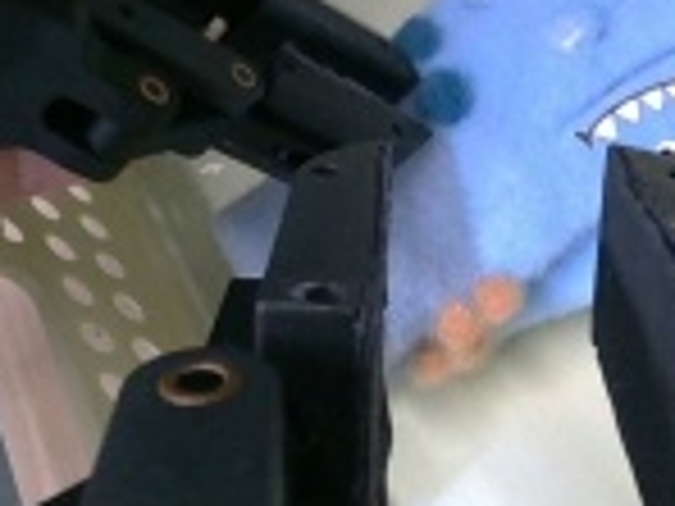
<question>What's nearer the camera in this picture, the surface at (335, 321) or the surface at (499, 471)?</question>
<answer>The surface at (335, 321)</answer>
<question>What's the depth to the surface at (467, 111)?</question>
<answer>20.4 centimeters</answer>
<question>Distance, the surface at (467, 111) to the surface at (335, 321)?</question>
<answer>14.0 centimeters</answer>
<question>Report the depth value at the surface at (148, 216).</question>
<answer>27.4 centimeters</answer>
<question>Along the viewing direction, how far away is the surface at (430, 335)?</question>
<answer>19.6 centimeters</answer>
